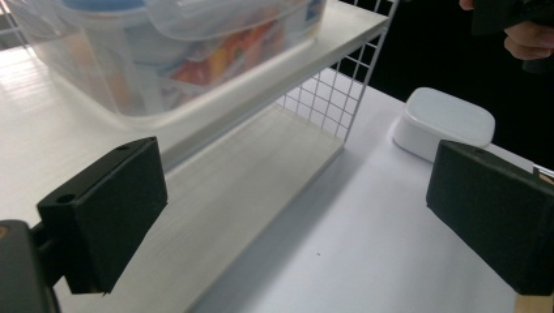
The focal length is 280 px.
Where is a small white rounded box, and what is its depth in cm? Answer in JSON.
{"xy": [446, 120], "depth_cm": 41.4}
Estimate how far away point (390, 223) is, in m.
0.361
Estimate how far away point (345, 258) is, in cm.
32.2
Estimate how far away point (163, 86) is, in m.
0.139
